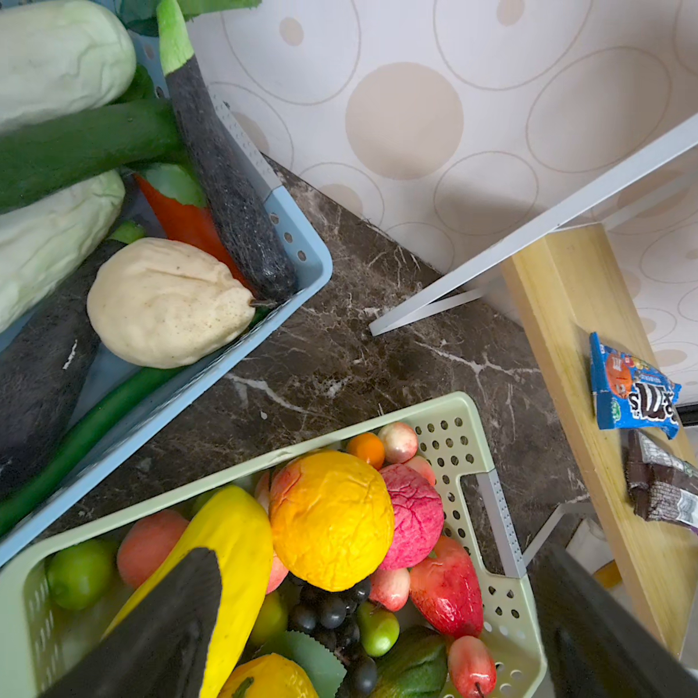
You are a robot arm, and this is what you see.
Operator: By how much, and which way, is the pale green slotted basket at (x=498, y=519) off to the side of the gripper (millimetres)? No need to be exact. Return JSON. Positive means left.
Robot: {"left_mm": -101}
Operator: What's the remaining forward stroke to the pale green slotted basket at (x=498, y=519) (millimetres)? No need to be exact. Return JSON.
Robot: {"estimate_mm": 159}
